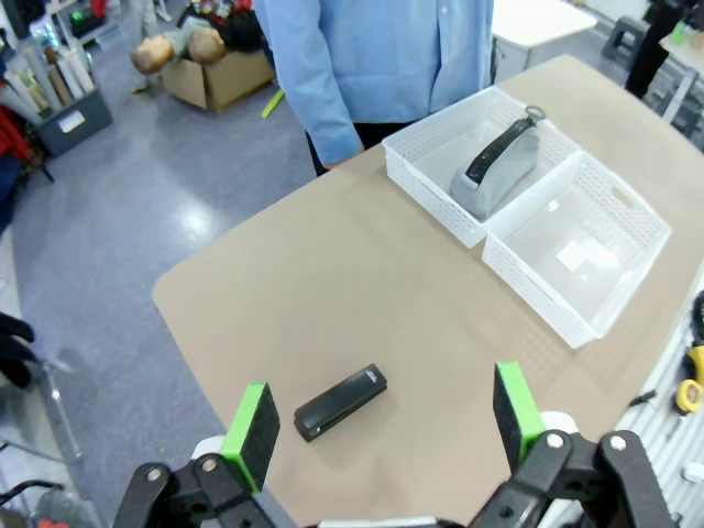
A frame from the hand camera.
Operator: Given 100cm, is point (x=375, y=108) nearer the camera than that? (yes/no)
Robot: yes
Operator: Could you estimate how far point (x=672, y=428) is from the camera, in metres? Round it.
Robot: 0.54
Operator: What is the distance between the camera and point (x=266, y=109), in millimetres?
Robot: 2158
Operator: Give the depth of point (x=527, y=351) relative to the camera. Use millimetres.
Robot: 503
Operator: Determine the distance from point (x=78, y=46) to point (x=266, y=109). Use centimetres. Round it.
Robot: 144
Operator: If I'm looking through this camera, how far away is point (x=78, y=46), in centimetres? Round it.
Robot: 188
